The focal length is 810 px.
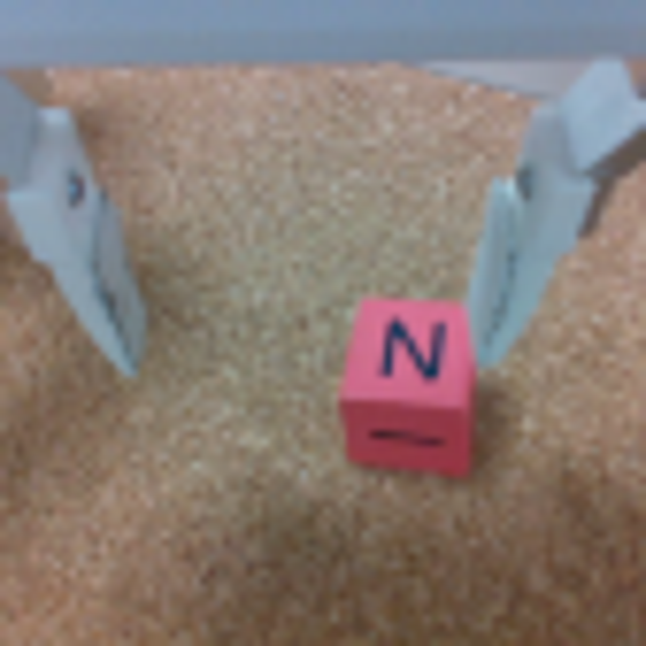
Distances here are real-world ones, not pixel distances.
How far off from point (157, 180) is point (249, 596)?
0.173 m

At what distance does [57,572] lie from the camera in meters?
0.222

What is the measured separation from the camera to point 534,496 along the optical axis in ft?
0.732

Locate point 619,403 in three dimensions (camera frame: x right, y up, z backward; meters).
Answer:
(0.085, -0.023, -0.239)

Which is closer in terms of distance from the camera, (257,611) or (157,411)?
(257,611)

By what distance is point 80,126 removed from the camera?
34.6 centimetres

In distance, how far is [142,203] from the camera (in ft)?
1.024

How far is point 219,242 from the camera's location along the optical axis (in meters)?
0.296

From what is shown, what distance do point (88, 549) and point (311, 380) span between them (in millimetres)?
81

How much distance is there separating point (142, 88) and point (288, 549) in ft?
0.746

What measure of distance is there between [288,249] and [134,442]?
0.291ft

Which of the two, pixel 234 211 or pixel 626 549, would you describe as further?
pixel 234 211

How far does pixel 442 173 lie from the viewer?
308 millimetres

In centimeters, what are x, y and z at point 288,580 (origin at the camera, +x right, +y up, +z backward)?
(-1.1, -6.8, -21.4)

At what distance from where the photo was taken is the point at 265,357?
0.261 meters

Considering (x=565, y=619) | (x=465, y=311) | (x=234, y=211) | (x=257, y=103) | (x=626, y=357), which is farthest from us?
(x=257, y=103)

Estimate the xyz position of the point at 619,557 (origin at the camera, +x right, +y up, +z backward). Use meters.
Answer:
(0.074, -0.060, -0.211)

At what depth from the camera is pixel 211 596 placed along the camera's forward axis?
0.214 meters

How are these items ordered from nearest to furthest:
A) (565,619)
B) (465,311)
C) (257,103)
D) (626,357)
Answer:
(565,619) < (465,311) < (626,357) < (257,103)

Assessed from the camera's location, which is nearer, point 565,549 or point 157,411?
point 565,549

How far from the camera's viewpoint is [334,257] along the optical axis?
0.937 feet

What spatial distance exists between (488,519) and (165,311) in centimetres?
12.8

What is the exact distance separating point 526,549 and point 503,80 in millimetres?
202
